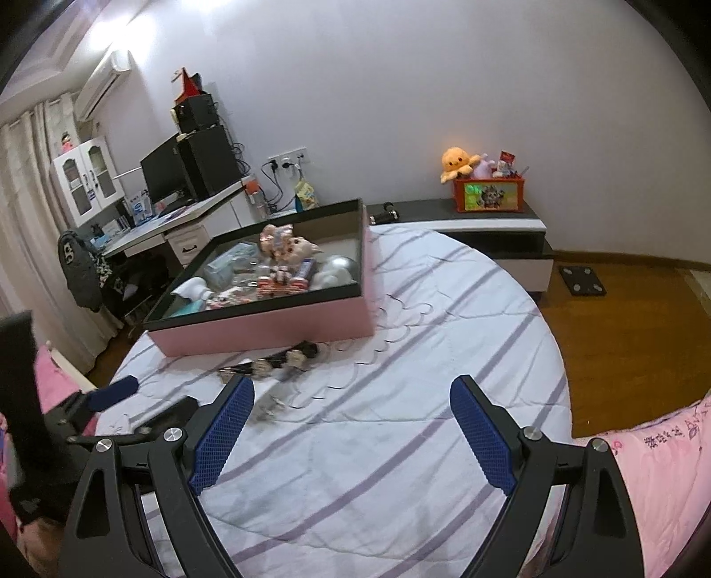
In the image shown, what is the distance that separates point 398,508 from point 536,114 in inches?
60.98

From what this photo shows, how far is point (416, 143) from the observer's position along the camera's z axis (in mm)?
1152

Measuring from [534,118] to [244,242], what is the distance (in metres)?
1.415

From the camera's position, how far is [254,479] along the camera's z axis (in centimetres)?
16.5

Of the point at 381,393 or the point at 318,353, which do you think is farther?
the point at 318,353

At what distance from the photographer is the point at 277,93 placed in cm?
108.8

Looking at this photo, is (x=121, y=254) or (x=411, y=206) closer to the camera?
(x=411, y=206)

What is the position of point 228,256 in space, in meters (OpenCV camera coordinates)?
(-0.196, -0.079, 0.409)

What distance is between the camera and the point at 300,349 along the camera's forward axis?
245mm

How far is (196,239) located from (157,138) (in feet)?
3.616

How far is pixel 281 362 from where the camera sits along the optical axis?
0.232 metres

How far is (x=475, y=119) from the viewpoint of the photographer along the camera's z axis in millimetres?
988

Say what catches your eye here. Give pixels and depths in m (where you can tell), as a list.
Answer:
- toy box [489, 194]: 1.024 m
- pink quilt [658, 471]
- monitor [167, 178]: 1.363 m

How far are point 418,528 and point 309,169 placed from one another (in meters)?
1.545

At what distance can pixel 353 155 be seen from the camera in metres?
1.266

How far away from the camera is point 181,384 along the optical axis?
0.259 m

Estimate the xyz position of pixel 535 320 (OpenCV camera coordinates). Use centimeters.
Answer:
(17.4, 1.4, 21.5)

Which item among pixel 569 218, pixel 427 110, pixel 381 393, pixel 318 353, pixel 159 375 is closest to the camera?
pixel 381 393
